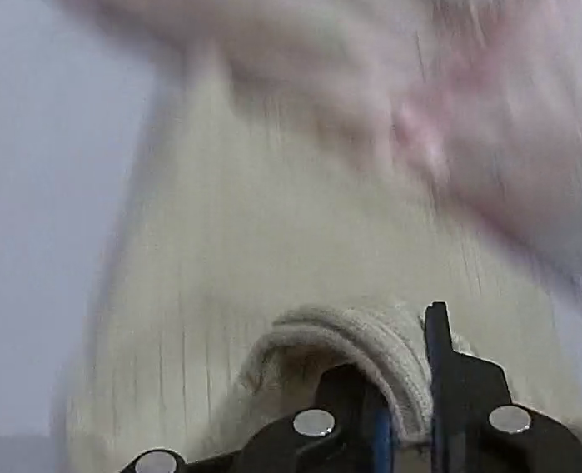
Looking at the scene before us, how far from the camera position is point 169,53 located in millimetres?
343

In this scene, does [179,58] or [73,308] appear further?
[179,58]

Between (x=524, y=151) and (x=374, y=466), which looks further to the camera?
(x=524, y=151)

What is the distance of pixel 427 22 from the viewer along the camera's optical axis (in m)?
0.382

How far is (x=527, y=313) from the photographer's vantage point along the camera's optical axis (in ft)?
1.730

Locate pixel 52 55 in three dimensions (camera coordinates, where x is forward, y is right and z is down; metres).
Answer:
(0.273, -0.148, -0.101)

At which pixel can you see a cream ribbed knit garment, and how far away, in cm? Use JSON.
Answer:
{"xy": [281, 250], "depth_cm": 33.8}

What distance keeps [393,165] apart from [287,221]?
0.164 metres

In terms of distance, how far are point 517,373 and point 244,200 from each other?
12.36 inches

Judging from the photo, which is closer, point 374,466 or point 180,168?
point 374,466

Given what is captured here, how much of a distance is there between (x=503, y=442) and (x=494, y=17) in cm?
42.4

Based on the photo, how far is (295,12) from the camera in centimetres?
33.6

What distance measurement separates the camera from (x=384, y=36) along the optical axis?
376 mm

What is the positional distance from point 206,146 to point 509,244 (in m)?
0.406

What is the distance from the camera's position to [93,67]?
29.2 centimetres

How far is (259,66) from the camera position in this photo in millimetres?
365

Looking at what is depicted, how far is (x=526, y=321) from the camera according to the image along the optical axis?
0.517 metres

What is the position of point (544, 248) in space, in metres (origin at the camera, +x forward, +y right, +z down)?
(0.581, 0.308, 0.018)
